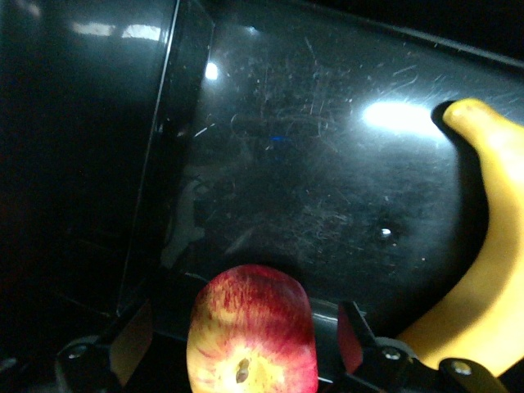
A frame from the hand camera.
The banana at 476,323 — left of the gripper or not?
no
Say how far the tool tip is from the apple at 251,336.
0.028 m
